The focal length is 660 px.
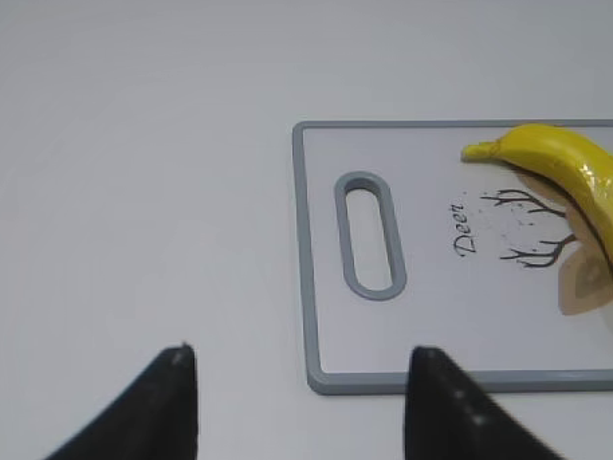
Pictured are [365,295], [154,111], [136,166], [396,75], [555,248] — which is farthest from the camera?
[396,75]

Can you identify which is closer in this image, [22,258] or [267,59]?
[22,258]

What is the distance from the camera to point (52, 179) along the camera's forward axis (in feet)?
1.570

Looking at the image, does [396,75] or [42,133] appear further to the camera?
[396,75]

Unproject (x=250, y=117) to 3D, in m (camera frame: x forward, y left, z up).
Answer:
(0.533, 0.046, 0.092)

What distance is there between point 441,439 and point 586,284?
1.159 ft

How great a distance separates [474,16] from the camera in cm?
64.3

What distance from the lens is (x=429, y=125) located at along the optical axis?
528mm

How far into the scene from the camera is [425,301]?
41.4 centimetres

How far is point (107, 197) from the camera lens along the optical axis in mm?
468

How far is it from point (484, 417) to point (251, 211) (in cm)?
37.9

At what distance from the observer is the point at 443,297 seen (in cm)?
41.6

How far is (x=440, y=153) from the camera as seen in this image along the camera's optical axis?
505 millimetres

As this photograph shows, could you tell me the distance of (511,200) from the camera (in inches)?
18.61

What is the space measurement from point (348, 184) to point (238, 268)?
107 millimetres

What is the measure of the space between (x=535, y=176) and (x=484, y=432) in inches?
16.90

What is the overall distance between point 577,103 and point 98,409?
1.785 ft

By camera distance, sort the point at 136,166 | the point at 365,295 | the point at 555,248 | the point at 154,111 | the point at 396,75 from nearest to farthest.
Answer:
the point at 365,295
the point at 555,248
the point at 136,166
the point at 154,111
the point at 396,75

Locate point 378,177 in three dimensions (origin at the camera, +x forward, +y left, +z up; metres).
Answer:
(0.482, -0.053, 0.038)

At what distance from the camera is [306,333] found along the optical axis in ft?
1.295

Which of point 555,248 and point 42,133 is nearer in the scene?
point 555,248

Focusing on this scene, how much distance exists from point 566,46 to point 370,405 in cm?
41.2

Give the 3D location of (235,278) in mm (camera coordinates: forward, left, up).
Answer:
(425, 46, -31)
